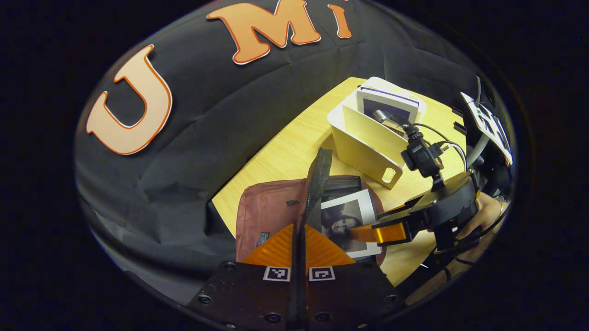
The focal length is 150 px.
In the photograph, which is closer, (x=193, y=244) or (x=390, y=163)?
(x=390, y=163)

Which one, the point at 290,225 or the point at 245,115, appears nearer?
the point at 290,225

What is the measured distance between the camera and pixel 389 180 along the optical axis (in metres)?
0.373

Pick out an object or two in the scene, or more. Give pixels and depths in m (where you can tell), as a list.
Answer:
- schoolbag (267, 211): 0.387 m
- book (349, 216)
- table (285, 151): 0.603 m
- bookshelf (368, 142)

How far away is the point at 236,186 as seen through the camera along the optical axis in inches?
23.21

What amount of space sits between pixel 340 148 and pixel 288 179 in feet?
0.729

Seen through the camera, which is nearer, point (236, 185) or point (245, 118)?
point (245, 118)

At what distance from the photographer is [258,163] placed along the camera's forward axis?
2.020 feet

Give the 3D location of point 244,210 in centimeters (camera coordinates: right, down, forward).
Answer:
(-14.4, 13.7, 39.5)

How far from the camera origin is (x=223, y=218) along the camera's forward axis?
1.742 ft

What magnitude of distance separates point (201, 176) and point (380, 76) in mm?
1451

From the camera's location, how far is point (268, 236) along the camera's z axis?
0.349 m

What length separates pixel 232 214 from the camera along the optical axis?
1.740 feet

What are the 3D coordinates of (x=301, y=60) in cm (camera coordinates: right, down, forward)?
(2.9, -47.2, 42.3)

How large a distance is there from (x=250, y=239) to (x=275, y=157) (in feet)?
1.236

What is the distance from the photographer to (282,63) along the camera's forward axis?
0.381 m

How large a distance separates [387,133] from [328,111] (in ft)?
1.279

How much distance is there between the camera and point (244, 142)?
0.528m
